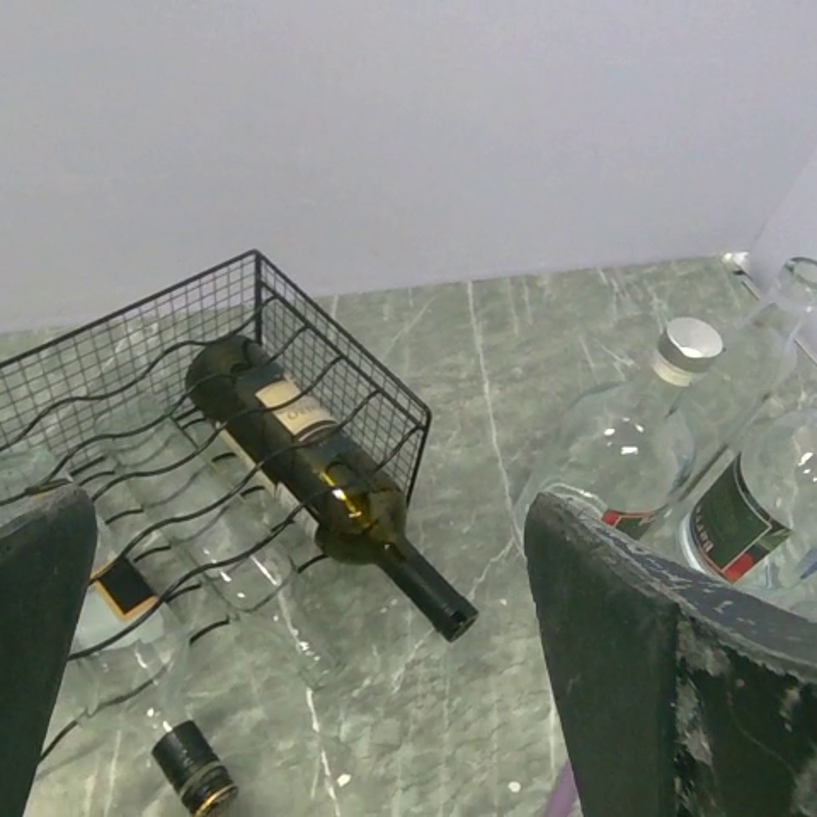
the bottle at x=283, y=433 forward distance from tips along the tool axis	0.251 metres
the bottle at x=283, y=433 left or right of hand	left
